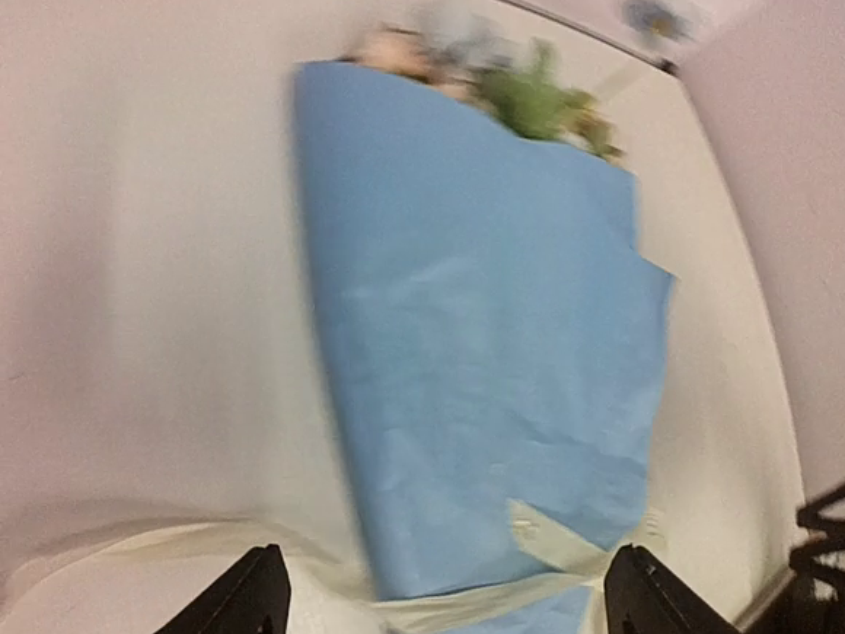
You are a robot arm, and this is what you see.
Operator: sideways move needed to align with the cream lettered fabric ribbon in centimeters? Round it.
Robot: right: 8 centimetres
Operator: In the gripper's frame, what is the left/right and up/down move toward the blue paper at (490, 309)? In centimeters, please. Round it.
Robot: right: 2 centimetres, then down: 2 centimetres
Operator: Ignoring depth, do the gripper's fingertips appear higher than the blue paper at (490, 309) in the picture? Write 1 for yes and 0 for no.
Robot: 0
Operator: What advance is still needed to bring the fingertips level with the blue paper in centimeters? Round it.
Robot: ~18 centimetres
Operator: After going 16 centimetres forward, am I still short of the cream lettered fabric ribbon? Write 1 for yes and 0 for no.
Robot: 0
